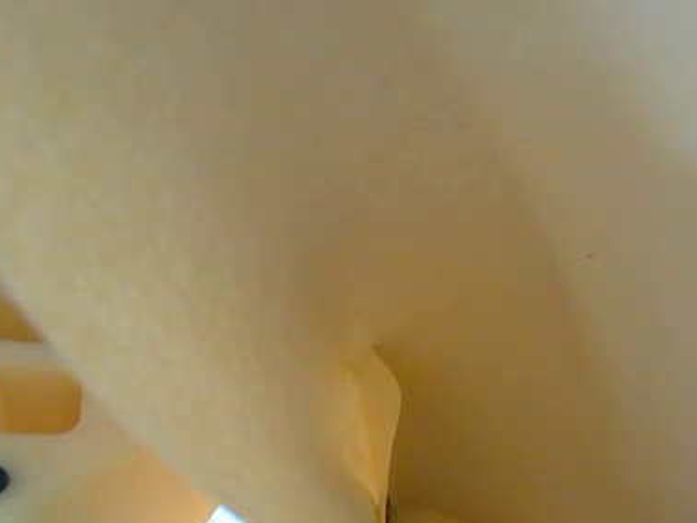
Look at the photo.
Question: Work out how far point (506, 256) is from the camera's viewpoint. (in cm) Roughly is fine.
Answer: 8 cm

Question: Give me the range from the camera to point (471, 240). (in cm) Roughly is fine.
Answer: 8 cm

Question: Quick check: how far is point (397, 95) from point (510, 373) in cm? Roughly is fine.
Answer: 3 cm

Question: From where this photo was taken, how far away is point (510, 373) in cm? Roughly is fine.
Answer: 8 cm

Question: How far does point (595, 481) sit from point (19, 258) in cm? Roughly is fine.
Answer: 6 cm

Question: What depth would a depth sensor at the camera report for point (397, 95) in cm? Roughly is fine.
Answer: 8 cm

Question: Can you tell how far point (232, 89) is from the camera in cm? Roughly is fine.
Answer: 7 cm

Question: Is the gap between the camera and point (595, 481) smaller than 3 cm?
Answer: No

